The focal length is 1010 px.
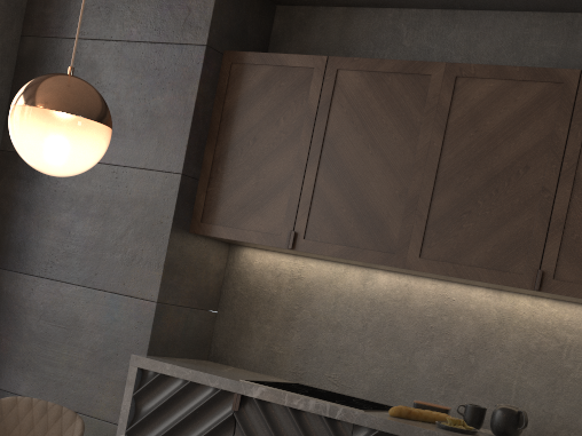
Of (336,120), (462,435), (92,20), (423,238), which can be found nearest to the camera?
(462,435)

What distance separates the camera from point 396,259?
4.23 metres

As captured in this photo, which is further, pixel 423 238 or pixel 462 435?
pixel 423 238

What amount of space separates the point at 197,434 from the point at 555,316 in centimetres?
161

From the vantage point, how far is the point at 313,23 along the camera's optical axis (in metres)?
5.07

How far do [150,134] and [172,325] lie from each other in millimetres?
903

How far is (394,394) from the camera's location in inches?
178

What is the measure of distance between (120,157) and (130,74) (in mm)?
397

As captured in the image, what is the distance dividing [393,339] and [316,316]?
42cm

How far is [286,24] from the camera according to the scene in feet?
16.9

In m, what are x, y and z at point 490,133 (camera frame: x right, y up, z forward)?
(0.80, 0.33, 4.13)

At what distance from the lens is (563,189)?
12.9ft

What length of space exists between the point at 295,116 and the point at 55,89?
2.34 m

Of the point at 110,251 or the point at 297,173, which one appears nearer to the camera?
the point at 297,173

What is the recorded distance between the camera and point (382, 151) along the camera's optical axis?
4.37 meters

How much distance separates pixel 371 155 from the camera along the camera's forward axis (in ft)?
14.4

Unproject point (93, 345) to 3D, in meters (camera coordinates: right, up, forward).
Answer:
(-0.95, -0.61, 4.81)

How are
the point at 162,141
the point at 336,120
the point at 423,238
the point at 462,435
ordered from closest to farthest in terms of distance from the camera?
the point at 462,435 < the point at 423,238 < the point at 336,120 < the point at 162,141

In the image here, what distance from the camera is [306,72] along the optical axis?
4.62 m

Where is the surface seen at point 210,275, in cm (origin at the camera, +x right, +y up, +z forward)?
(-40, -28, 499)

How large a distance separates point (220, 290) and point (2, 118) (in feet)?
4.75

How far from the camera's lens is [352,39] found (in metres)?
4.94

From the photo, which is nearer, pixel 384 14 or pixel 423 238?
pixel 423 238
